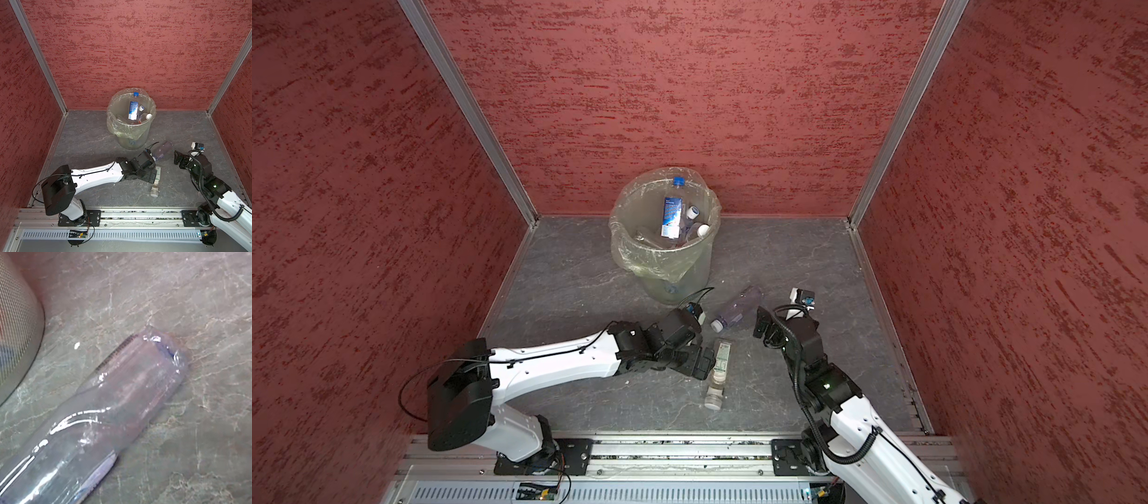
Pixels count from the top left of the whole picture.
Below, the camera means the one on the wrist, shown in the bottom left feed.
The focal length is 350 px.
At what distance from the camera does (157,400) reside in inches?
10.59

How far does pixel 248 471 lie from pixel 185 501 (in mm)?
47

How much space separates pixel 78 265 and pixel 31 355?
0.14m

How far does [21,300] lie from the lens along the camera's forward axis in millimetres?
367

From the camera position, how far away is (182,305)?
1.119ft

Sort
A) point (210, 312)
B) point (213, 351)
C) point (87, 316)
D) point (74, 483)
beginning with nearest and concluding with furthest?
1. point (74, 483)
2. point (213, 351)
3. point (210, 312)
4. point (87, 316)

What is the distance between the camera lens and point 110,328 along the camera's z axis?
0.36 metres

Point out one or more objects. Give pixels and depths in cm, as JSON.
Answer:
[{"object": "purple-tinted bottle", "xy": [97, 431], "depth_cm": 25.3}]

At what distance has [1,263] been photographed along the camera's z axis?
1.136 ft

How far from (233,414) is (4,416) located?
217mm

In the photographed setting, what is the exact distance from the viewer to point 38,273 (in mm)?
470

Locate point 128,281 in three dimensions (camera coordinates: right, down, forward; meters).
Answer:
(0.004, -0.105, 0.391)

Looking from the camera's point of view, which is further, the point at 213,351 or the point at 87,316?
the point at 87,316

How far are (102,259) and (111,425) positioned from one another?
9.76 inches

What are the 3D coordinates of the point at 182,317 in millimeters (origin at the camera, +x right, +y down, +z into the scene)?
(56, -57, 334)

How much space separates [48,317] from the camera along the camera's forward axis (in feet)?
1.35

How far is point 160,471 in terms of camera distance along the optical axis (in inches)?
10.53
